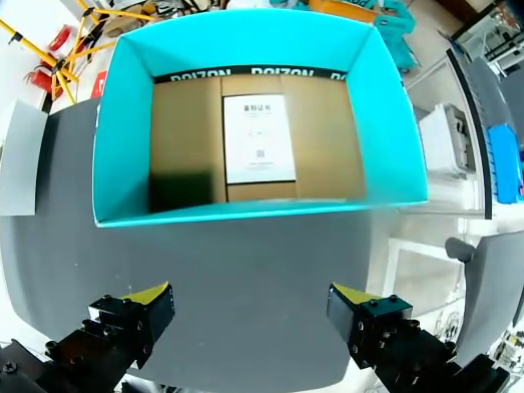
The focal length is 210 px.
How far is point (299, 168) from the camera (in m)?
0.345
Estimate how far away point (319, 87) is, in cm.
34.3
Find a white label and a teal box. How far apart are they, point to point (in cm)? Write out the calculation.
White label: pixel (258, 155), depth ≈ 34.6 cm
Teal box: pixel (172, 50), depth ≈ 25.2 cm
Gap in the image plane ≈ 22.1 cm
Depth gap = 34.6 - 25.2 = 9.4 cm
Distance = sqrt(gap in the image plane^2 + depth gap^2) = sqrt(22.1^2 + 9.4^2) = 24.0 cm
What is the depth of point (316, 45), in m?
0.256
